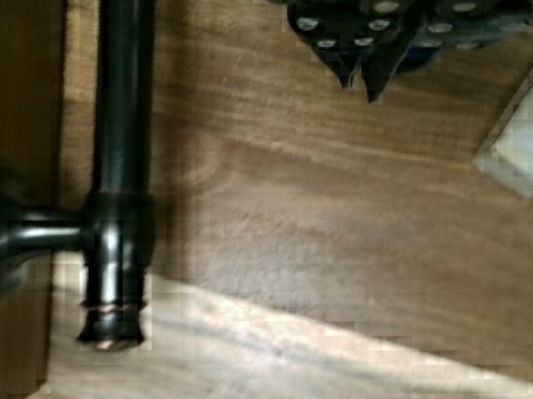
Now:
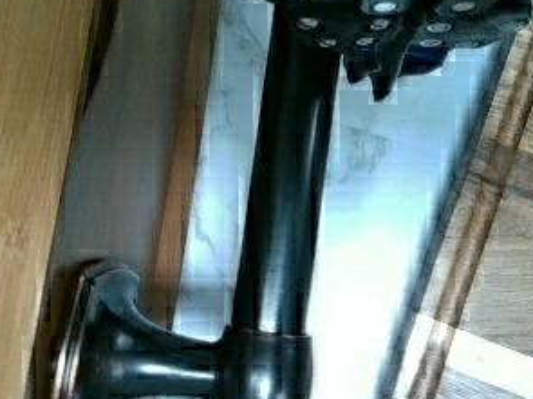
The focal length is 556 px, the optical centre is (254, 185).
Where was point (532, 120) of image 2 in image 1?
out of view
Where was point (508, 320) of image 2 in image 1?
out of view
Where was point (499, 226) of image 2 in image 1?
out of view
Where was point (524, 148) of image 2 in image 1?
out of view
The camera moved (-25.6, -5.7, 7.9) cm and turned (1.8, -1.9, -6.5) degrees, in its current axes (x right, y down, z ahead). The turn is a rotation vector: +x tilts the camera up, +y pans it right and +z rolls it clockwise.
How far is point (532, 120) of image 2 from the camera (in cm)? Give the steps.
Match in image 1: out of view, so can't triangulate
Depth by eye ~ 21.8 cm
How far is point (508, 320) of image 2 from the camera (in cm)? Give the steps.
Match in image 1: out of view, so can't triangulate
Depth by eye ~ 20.7 cm
